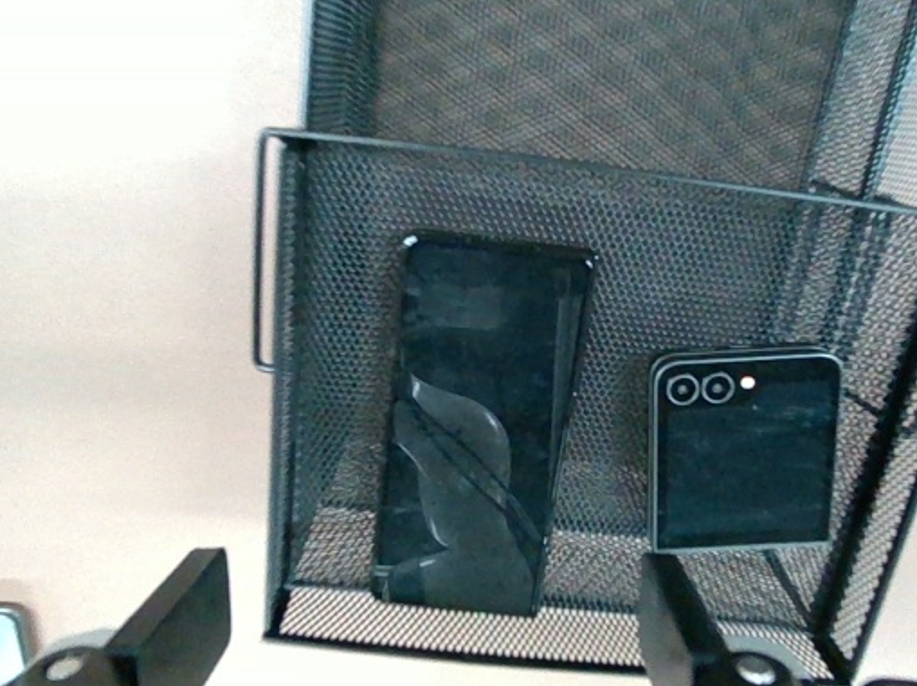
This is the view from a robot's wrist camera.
Report fingertip-to-phone at 744,420 range.
Answer: around 155 millimeters
